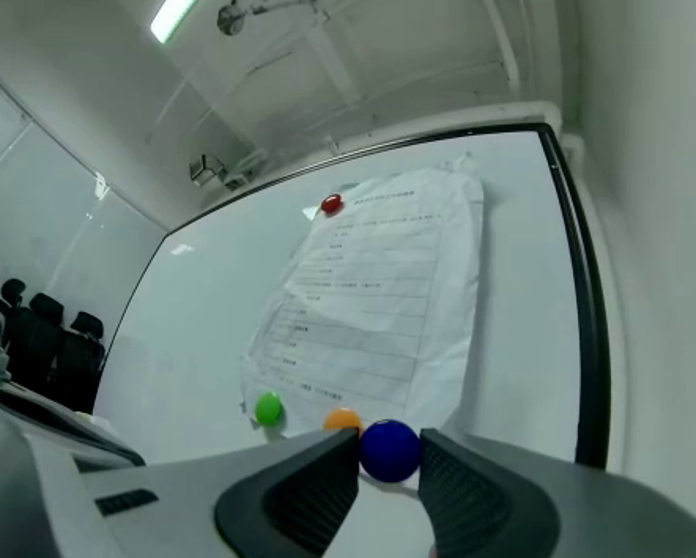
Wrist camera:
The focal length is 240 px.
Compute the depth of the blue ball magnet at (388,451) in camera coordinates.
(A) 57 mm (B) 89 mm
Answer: B
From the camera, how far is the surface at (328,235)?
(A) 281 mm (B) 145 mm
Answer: A
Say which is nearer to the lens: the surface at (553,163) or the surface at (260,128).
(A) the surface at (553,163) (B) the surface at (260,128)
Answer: A
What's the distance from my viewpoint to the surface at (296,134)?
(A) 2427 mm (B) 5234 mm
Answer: A
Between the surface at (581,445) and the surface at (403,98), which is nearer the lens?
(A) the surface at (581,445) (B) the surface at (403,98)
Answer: A
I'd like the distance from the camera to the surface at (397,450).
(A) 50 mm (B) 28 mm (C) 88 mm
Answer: C
